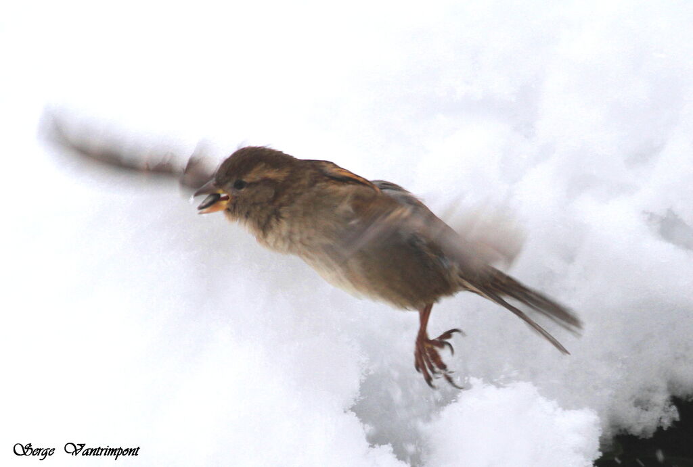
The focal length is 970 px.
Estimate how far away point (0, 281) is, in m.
0.382
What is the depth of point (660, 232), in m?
0.381
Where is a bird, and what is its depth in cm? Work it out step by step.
Location: (354, 234)
Opposite edges: (55, 122), (578, 330)
Size in pixels = √((578 - 55)² + (330 - 122)²) = 563 px
Physical size ≈ 20.0 cm
Depth = focal length · physical size / size in pixels = 970 · 20.0 / 563 = 34.5 cm
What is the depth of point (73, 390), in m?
0.353
